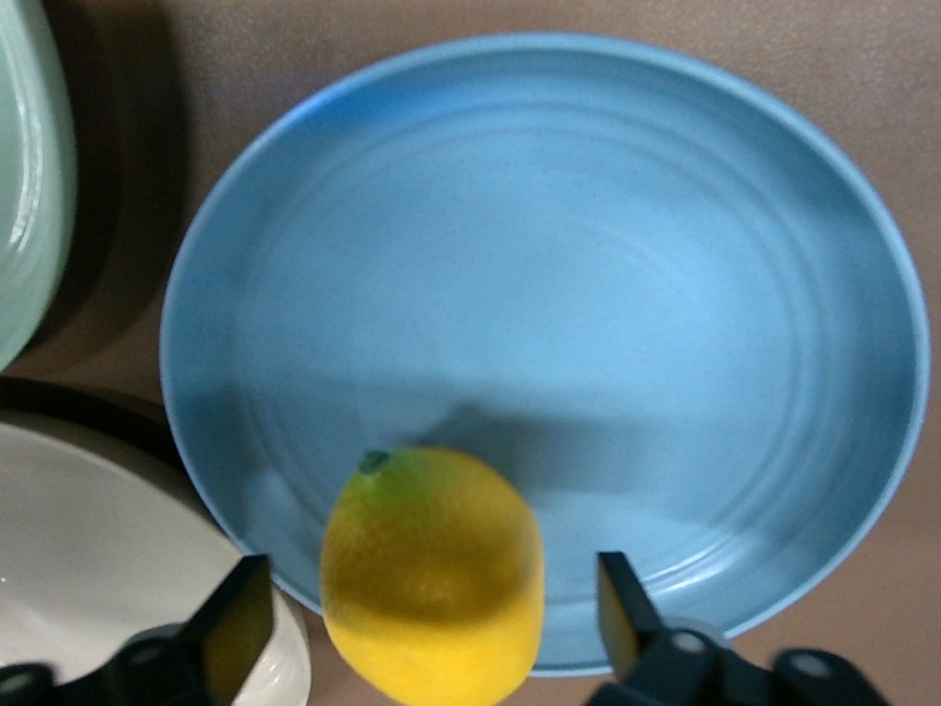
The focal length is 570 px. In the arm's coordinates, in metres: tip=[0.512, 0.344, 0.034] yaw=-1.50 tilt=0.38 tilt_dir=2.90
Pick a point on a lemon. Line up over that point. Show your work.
Lemon: at (433, 575)
Where the gripper would land: (436, 562)
Error right in the picture ≈ 0.002 m
Error up in the picture ≈ 0.013 m, after correcting for the viewing angle (in raw pixels, the point is below the landing spot)
Picture right, in the arm's axes = (cos(yaw), sin(yaw)) = (cos(-1.50), sin(-1.50)) = (0.071, -0.997)
Picture up, in the arm's axes = (-sin(yaw), cos(yaw)) = (0.997, 0.071)
Move = error right · picture right + error up · picture up = 0.002 · (0.071, -0.997) + 0.013 · (0.997, 0.071) = (0.013, -0.001) m
New position = tip + move = (0.512, 0.344) + (0.013, -0.001) = (0.525, 0.343) m
Length of the move = √(0.013² + (-0.001)²) = 0.013 m
Lined up already (within 0.02 m)? 0.013 < 0.02, so yes
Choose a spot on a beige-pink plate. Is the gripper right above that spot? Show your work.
Beige-pink plate: at (87, 567)
Where the gripper would land: (436, 562)
Error right in the picture ≈ -0.155 m
Error up in the picture ≈ -0.056 m
Picture right, in the arm's axes = (cos(yaw), sin(yaw)) = (cos(-1.50), sin(-1.50)) = (0.071, -0.997)
Picture up, in the arm's axes = (-sin(yaw), cos(yaw)) = (0.997, 0.071)
Move = error right · picture right + error up · picture up = -0.155 · (0.071, -0.997) + (-0.056) · (0.997, 0.071) = (-0.067, 0.151) m
New position = tip + move = (0.512, 0.344) + (-0.067, 0.151) = (0.445, 0.495) m
Length of the move = √((-0.067)² + 0.151²) = 0.165 m
Lined up (within 0.02 m)? 0.165 ≥ 0.02, so no
